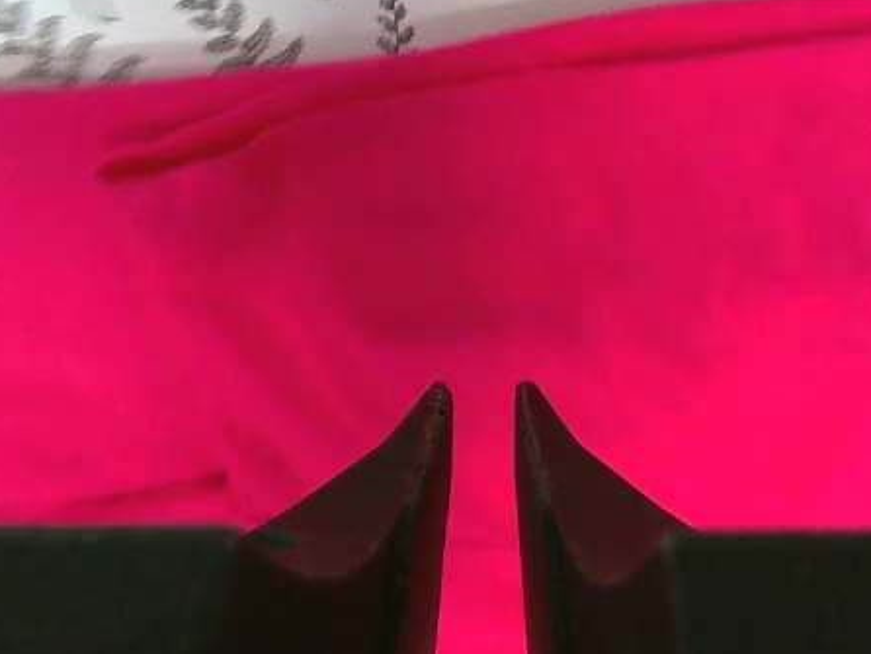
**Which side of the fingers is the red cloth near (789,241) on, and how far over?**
right by 6.5 cm

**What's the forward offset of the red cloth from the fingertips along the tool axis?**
3.3 cm

